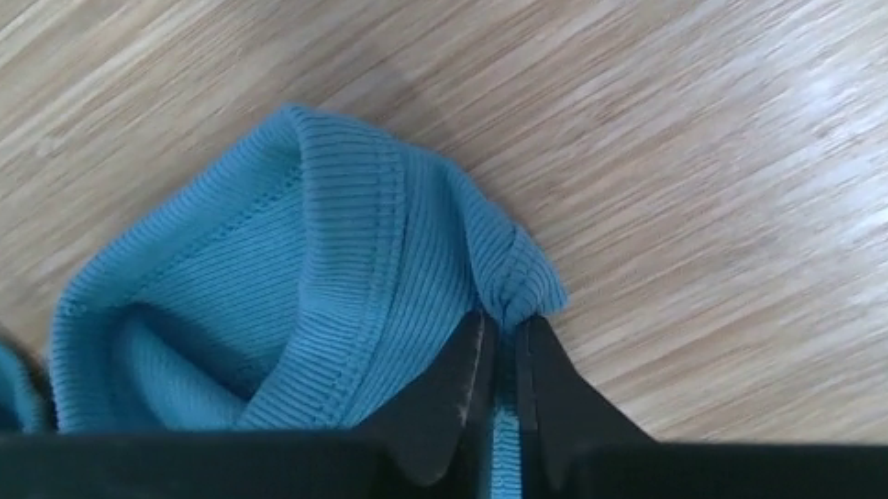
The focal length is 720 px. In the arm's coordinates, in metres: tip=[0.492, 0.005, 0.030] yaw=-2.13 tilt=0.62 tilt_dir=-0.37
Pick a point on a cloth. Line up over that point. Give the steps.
Cloth: pixel (305, 277)
Going straight down, the gripper lands at: (504, 331)
Offset right in the picture ≈ -0.040 m
Offset up in the picture ≈ 0.011 m
Picture right, in the arm's axes = (cos(yaw), sin(yaw)) = (cos(-2.13), sin(-2.13)) = (-0.531, -0.848)
Picture up, in the arm's axes = (-sin(yaw), cos(yaw)) = (0.848, -0.531)
Move = offset right · picture right + offset up · picture up = -0.040 · (-0.531, -0.848) + 0.011 · (0.848, -0.531) = (0.031, 0.028) m
Goal = tip + move = (0.492, 0.005) + (0.031, 0.028) = (0.523, 0.033) m
Distance to move = √(0.031² + 0.028²) = 0.042 m
Already lined up (within 0.02 m)? 0.042 ≥ 0.02, so no
